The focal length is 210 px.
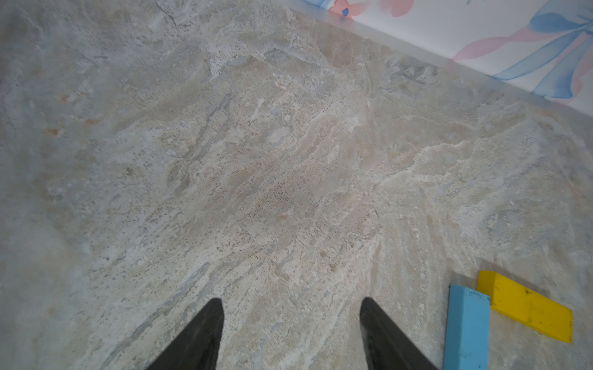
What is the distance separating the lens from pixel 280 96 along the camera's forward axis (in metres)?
0.208

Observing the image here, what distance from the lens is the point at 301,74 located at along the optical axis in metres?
0.219

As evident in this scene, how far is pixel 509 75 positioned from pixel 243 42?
0.368 m

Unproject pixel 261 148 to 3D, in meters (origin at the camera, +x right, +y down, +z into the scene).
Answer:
(-0.029, -0.034, 0.193)

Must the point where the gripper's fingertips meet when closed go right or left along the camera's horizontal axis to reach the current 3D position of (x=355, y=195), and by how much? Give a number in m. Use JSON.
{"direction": "right", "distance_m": 0.060}

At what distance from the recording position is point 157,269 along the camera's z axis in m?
0.157

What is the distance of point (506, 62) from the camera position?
27.9cm

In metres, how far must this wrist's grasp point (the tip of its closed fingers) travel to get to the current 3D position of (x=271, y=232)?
0.087

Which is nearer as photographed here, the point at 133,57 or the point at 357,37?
the point at 133,57

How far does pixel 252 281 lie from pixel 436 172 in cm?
21.5

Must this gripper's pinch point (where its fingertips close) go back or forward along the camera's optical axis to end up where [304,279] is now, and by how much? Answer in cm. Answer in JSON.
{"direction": "forward", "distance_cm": 8.1}

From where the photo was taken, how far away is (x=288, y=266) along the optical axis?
0.575 ft

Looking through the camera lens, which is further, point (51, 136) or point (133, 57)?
point (133, 57)

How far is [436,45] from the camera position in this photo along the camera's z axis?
27.4 cm

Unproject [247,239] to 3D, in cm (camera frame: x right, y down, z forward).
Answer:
(-3.8, 4.0, 17.4)

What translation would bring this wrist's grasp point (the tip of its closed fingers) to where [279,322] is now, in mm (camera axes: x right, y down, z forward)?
(-11, 50, 70)

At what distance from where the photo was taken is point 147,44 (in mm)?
193

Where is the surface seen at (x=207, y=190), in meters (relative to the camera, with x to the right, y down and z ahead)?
(-0.072, 0.002, 0.176)

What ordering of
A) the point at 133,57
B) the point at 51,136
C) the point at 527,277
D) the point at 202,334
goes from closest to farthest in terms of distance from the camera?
1. the point at 202,334
2. the point at 51,136
3. the point at 133,57
4. the point at 527,277

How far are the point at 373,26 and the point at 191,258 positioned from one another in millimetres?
320

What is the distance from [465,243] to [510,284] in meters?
0.046

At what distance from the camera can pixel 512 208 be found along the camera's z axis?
235 mm

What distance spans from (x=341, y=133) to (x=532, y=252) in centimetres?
24.5

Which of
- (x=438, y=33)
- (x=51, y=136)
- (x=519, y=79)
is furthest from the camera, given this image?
(x=519, y=79)

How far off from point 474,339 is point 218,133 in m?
0.280

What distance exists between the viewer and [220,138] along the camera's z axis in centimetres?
18.8

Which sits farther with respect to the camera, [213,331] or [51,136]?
[51,136]
